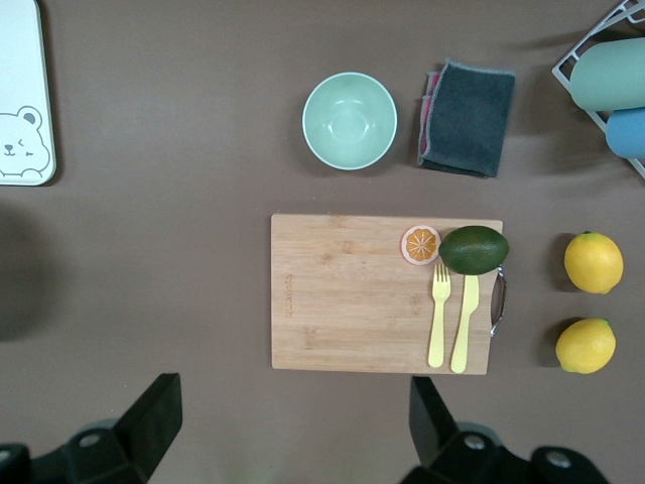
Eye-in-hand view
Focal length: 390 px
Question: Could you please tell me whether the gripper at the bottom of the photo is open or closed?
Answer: It appears open.

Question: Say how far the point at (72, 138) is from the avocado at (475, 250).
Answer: Approximately 59 cm.

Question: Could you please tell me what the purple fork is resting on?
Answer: The fork is actually yellow, and it is resting on the wooden cutting board.

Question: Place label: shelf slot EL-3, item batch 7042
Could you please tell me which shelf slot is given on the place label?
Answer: EL-3

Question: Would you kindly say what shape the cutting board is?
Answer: Rectangular.

